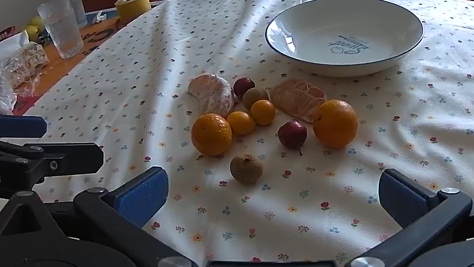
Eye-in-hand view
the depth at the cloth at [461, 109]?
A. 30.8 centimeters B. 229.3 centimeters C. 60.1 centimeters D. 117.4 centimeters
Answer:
A.
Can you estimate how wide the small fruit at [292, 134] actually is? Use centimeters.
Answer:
2.7 centimeters.
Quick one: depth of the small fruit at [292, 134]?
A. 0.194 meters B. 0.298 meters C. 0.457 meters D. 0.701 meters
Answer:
B.
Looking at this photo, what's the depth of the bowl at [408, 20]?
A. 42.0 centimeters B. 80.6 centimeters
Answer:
A.
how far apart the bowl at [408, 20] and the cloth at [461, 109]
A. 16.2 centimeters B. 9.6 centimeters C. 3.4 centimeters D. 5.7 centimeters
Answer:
A.
